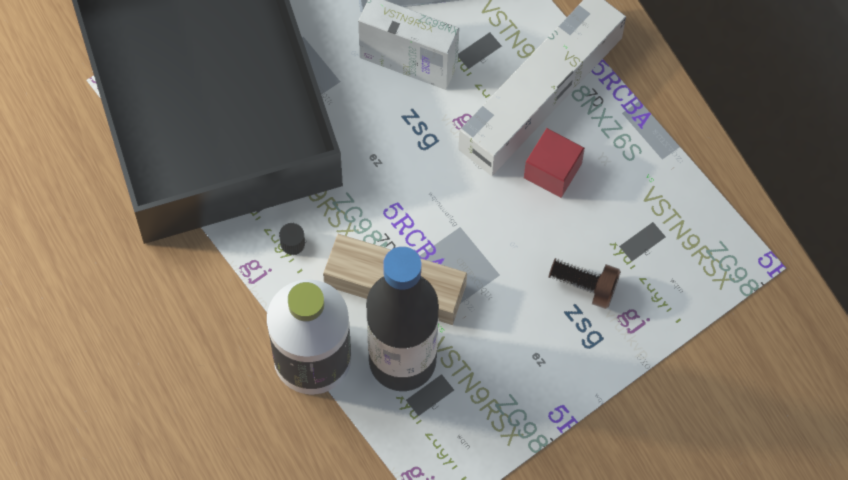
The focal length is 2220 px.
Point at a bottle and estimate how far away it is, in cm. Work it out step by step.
Pixel: (402, 323)
Edge pixels: (367, 318), (438, 318)
Size in pixels = 438 - 367 = 71 px
Actual size ≈ 5.8 cm
Depth = focal length · actual size / size in pixels = 2220 · 5.8 / 71 = 181.4 cm
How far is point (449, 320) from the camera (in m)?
1.956
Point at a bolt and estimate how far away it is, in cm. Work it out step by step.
Pixel: (588, 280)
Edge pixels: (551, 268), (614, 289)
Size in pixels = √((614 - 551)² + (289 - 268)²) = 66 px
Actual size ≈ 6.0 cm
Depth = focal length · actual size / size in pixels = 2220 · 6.0 / 66 = 201.8 cm
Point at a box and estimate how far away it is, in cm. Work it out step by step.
Pixel: (541, 84)
Edge pixels: (470, 158), (612, 7)
Size in pixels = √((612 - 470)² + (158 - 7)²) = 207 px
Actual size ≈ 19.3 cm
Depth = focal length · actual size / size in pixels = 2220 · 19.3 / 207 = 207.0 cm
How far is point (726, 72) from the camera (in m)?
2.610
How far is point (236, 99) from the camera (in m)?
2.043
